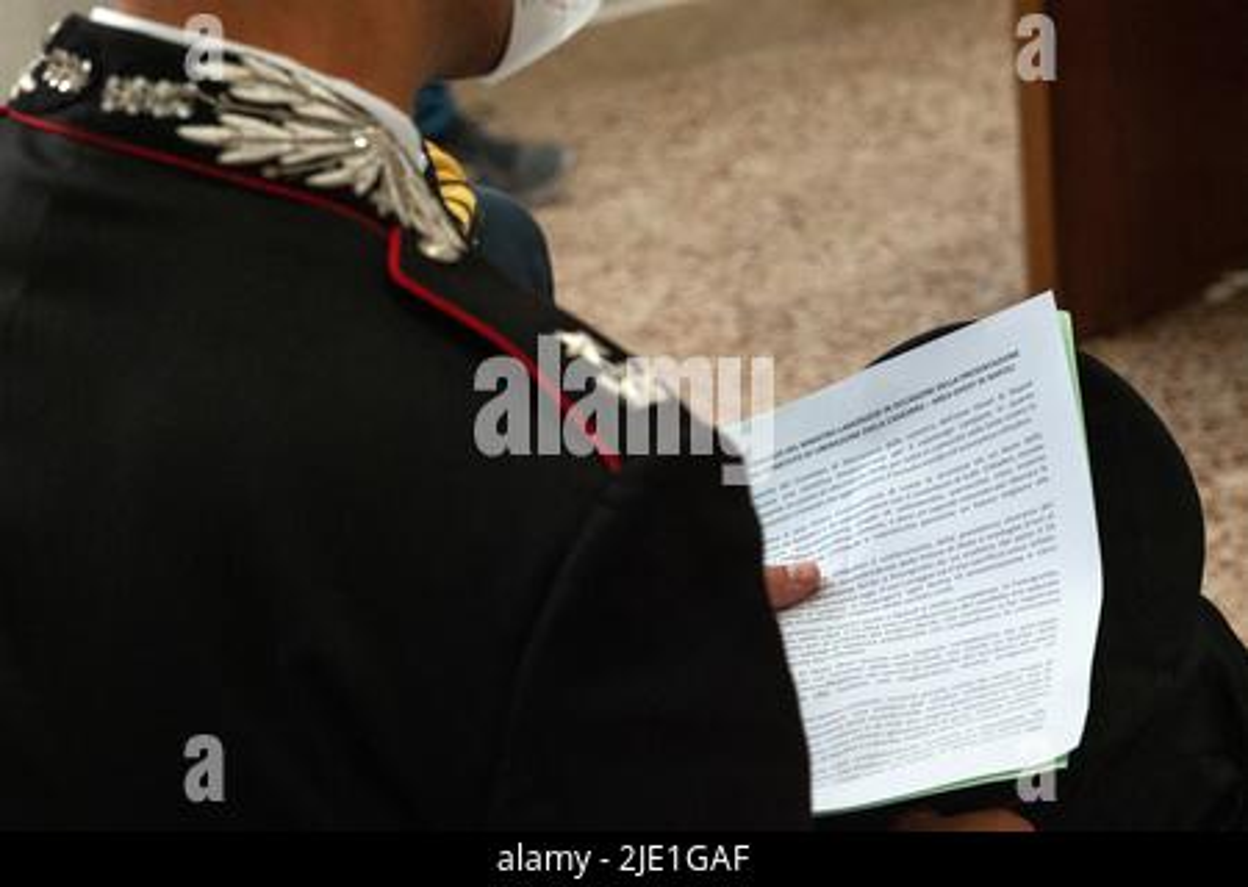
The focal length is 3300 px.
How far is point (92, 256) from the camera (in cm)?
155.5
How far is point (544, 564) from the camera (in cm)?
151.3
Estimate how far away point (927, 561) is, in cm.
194.7
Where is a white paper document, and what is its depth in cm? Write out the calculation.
Position in the image: (936, 558)
Edge pixels: (919, 791), (963, 331)
Span in the image = sqrt((963 - 919)^2 + (791 - 331)^2) = 462 px
Real span ≈ 27.0 cm
Depth = focal length * real span / span in the image = 3300 * 27.0 / 462 = 192.9 cm
